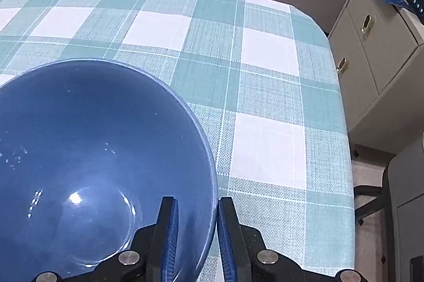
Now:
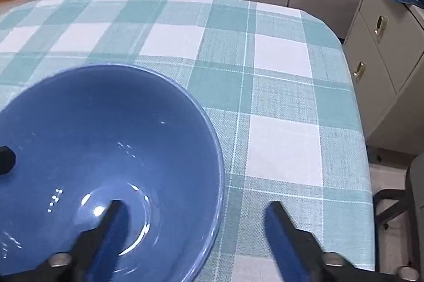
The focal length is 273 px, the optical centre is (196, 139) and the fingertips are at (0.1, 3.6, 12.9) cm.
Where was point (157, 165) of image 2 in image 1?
[140, 167]
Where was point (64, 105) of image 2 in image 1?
[45, 101]
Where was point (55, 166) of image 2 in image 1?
[33, 165]
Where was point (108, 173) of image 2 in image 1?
[89, 173]
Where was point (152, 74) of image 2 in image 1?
[139, 71]
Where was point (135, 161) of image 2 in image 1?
[118, 160]
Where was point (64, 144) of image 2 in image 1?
[42, 142]
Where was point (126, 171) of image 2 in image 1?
[107, 170]
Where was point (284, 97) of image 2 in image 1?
[271, 96]
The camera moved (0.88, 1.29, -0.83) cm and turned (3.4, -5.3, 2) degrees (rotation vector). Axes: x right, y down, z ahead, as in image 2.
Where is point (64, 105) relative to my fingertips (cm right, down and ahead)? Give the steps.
Match in image 1: (45, 101)
Lens distortion: large, but it has little effect on this depth
Corrected for the turn = (45, 101) rotated by (-3.4, 5.3, -2) degrees = (76, 123)
Shift in y = 123 - 105 = 18 px
Pixels from centre = 123 - 139 = -16 px
Depth = (focal length * move down - pixels from centre * move ahead) / shift = (273 * 1.29 - (-16) * (-0.83)) / 18 = (352.17 - 13.28) / 18 = 338.89 / 18 = 18.8 cm
Right of the camera ~ -10.0 cm
Down from the camera ~ -2.6 cm
From the fingertips = (right, down, depth) - fingertips = (-10.0, -2.6, 18.8) - (0.1, 3.6, 12.9) = (-10.1, -6.2, 5.9) cm
If I closed now, would that point be between the fingertips? no
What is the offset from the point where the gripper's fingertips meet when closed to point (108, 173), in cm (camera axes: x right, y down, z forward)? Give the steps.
Match in image 1: (89, 173)
Lens distortion: small
Corrected for the turn = (89, 173) rotated by (-3.4, 5.3, -2) degrees = (118, 192)
Shift in y = 192 - 173 = 19 px
Pixels from centre = 192 - 139 = 53 px
Depth = (focal length * move down - pixels from centre * move ahead) / shift = (273 * 1.29 - 53 * (-0.83)) / 19 = (352.17 - (-43.99)) / 19 = 396.16 / 19 = 20.9 cm
Right of the camera ~ -7.0 cm
Down from the camera ~ 2.7 cm
From the fingertips = (right, down, depth) - fingertips = (-7.0, 2.7, 20.9) - (0.1, 3.6, 12.9) = (-7.1, -0.9, 8.0) cm
If I closed now, would that point be between the fingertips? no
